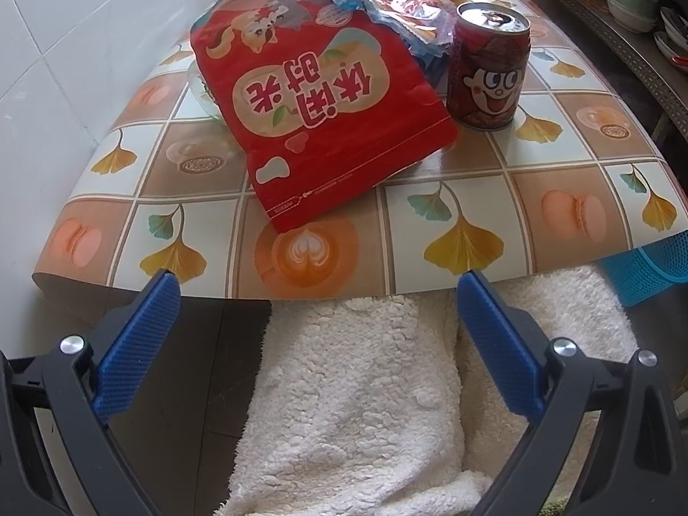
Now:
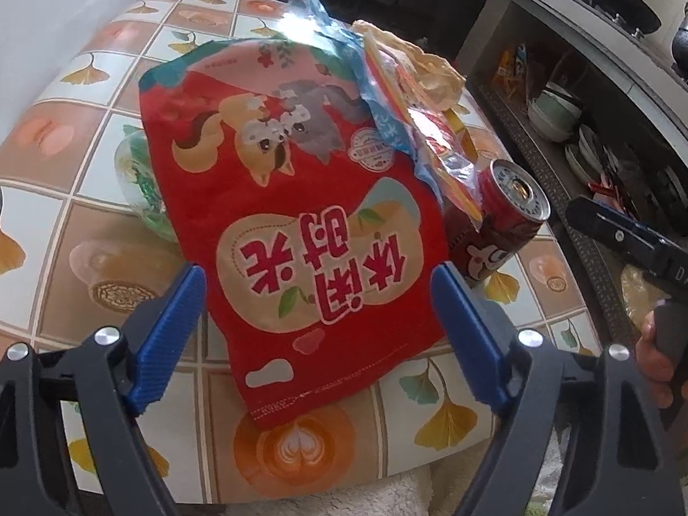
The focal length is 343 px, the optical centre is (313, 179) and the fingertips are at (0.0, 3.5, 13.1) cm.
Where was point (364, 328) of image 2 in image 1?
[344, 132]
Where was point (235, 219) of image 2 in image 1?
[242, 74]
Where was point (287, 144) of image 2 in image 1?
[272, 28]
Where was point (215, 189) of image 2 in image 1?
[230, 62]
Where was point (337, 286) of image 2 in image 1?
[314, 100]
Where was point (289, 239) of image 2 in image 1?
[277, 78]
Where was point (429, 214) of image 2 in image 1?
[389, 45]
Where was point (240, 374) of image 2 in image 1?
[252, 173]
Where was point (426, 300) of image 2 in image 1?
[399, 110]
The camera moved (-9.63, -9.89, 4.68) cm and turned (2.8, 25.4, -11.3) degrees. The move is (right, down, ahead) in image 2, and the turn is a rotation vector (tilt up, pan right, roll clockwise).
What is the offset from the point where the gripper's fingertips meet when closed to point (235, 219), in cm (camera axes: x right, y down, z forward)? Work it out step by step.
In image 1: (242, 74)
Lens distortion: small
Corrected for the turn = (242, 74) rotated by (-2.8, -25.4, 11.3) degrees = (85, 42)
Parallax in y = 42 − 219 = -177 px
Pixels from centre = 42 − 179 = -137 px
Depth = (focal length × move down − pixels from centre × move ahead) / parallax = (343 × (-9.89) − (-137) × 4.68) / (-177) = (-3392.27 − (-641.16)) / (-177) = -2751.11 / (-177) = 15.5 cm
Right of the camera = (x − centre x) × depth / focal length = (235 − 313) × 15.5 / 343 = -3.5 cm
Down from the camera = (y − centre y) × depth / focal length = (219 − 179) × 15.5 / 343 = 1.8 cm
Offset = (right, down, depth) − fingertips = (-3.5, 1.8, 15.5) − (0.0, 3.5, 13.1) = (-3.5, -1.7, 2.4) cm
If I closed now, would that point be between the fingertips? no
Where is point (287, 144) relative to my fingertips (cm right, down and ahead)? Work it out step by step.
In image 1: (272, 28)
Lens distortion: small
Corrected for the turn = (272, 28) rotated by (-2.8, -25.4, 11.3) degrees = (137, 5)
Parallax in x = 137 − 287 = -150 px
Pixels from centre = 137 − 313 = -176 px
Depth = (focal length × move right − pixels from centre × move ahead) / parallax = (343 × (-9.63) − (-176) × 4.68) / (-150) = (-3303.09 − (-823.68)) / (-150) = -2479.41 / (-150) = 16.5 cm
Right of the camera = (x − centre x) × depth / focal length = (287 − 313) × 16.5 / 343 = -1.3 cm
Down from the camera = (y − centre y) × depth / focal length = (144 − 179) × 16.5 / 343 = -1.7 cm
Offset = (right, down, depth) − fingertips = (-1.3, -1.7, 16.5) − (0.0, 3.5, 13.1) = (-1.3, -5.2, 3.4) cm
If I closed now, would that point be between the fingertips? no
